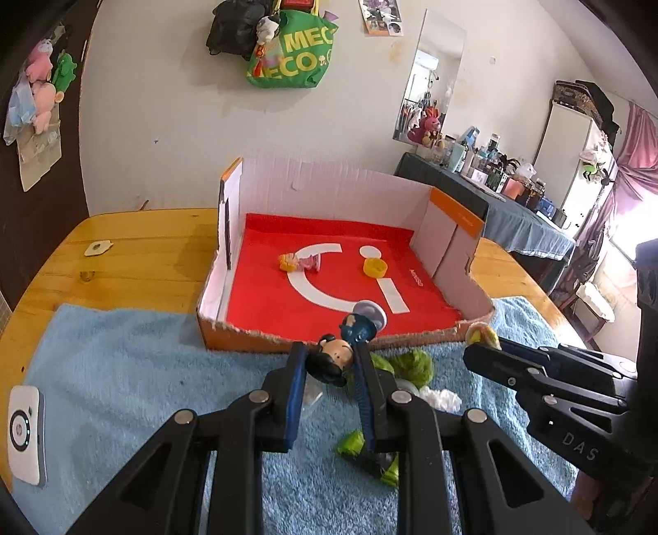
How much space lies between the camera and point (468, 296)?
10.43 inches

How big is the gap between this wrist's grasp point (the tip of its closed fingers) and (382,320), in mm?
33

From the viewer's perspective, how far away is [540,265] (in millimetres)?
1246

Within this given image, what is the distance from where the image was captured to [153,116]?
30.45 inches

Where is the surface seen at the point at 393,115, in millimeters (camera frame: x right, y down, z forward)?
(334, -884, 1070)

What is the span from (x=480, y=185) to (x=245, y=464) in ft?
4.191

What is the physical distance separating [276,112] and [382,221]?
0.978 m

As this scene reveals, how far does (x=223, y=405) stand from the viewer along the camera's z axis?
0.520 feet

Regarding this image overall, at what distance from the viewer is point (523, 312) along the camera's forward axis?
1.018 ft

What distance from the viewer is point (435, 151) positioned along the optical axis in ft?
3.633

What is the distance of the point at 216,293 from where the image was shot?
0.694ft

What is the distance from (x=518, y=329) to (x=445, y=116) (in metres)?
1.343

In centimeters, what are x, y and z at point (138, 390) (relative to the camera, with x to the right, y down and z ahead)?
(-15.0, 8.2, 14.4)

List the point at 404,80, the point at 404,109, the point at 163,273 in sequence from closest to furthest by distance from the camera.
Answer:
1. the point at 163,273
2. the point at 404,80
3. the point at 404,109

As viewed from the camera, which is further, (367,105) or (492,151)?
(492,151)

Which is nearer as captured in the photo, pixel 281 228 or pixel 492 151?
pixel 281 228

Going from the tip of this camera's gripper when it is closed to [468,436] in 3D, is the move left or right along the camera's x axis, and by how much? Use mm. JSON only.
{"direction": "right", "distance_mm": 42}

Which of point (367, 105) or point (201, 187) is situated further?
point (201, 187)

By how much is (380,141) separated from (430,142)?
0.882 feet

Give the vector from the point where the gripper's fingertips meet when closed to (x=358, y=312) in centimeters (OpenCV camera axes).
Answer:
(1.6, -2.0, 0.3)

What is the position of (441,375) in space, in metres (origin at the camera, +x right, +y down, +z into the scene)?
(0.103, 0.083, 0.206)

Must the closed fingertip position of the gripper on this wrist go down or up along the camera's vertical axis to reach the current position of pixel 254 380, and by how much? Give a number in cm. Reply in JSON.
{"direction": "down", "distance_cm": 3.9}

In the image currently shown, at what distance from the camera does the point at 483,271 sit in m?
0.407

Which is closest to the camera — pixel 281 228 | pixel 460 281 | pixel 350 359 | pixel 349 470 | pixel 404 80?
pixel 350 359

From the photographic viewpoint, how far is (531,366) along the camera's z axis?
3.84 inches

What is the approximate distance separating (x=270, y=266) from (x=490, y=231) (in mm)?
895
